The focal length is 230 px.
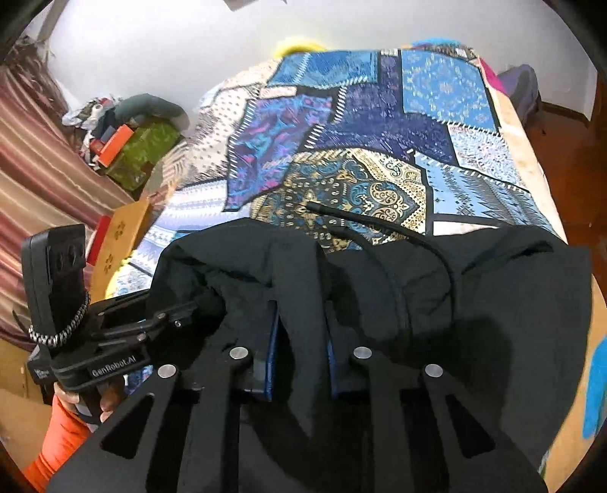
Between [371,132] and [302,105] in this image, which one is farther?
[302,105]

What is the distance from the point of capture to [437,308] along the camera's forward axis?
12.9 centimetres

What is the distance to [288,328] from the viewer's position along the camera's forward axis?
0.099 meters

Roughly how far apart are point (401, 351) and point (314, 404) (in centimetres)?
7.1

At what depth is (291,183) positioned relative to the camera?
0.264m

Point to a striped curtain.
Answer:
(34, 159)

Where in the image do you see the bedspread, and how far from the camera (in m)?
(379, 124), 0.335 m

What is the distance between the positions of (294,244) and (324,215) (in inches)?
4.38

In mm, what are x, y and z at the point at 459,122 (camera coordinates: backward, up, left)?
(-293, 229, -292)

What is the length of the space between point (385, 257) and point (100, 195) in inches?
72.91

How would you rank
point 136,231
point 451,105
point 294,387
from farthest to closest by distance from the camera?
point 136,231, point 451,105, point 294,387

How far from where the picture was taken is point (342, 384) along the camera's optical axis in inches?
2.54

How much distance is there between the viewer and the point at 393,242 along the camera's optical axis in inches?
6.92

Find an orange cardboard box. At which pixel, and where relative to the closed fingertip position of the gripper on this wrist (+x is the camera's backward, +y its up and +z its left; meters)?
(121, 231), offset (-0.549, 0.107, 0.634)

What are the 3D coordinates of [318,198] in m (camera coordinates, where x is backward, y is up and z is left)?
(-0.235, 0.055, -0.024)

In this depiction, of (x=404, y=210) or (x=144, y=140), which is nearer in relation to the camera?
(x=404, y=210)

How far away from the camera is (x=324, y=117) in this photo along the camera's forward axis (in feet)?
1.237

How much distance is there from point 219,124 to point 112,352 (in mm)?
493

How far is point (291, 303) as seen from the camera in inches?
4.12

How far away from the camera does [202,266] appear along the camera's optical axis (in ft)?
0.590
